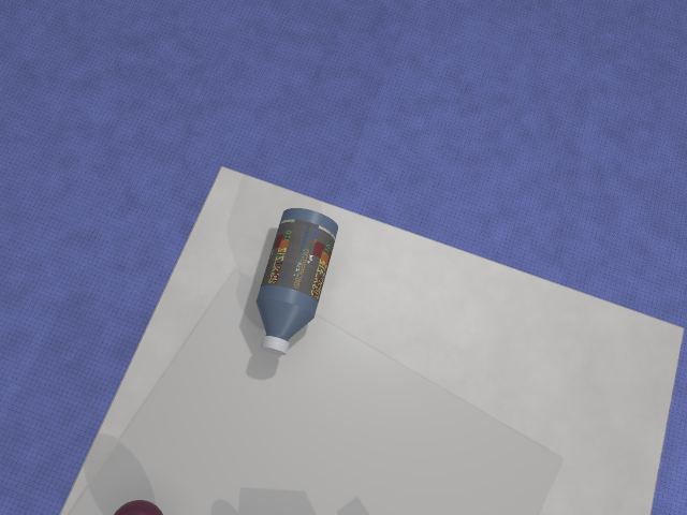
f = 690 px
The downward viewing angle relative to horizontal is 70 deg.
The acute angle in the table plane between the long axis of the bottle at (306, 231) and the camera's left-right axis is 76 deg.
